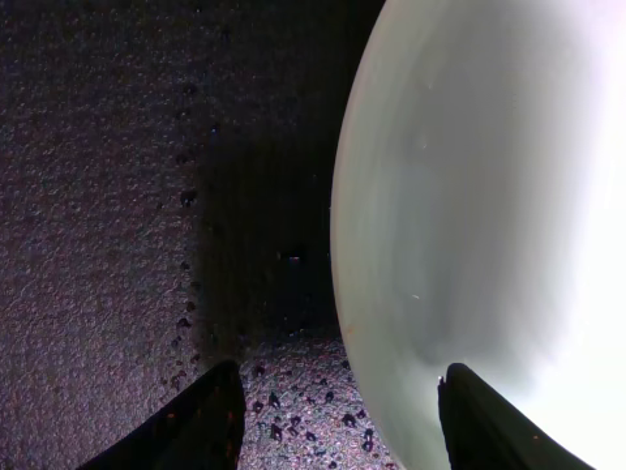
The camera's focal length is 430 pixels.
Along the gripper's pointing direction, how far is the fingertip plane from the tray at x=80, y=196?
The tray at x=80, y=196 is 22 mm ahead.
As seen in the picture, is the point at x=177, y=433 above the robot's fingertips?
No.
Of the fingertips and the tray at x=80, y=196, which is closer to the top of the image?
The tray at x=80, y=196 is closer to the top edge than the fingertips.
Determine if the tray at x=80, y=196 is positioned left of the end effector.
yes
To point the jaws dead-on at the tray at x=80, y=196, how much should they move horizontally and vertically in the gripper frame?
Move the gripper 61 mm to the left and 37 mm up.
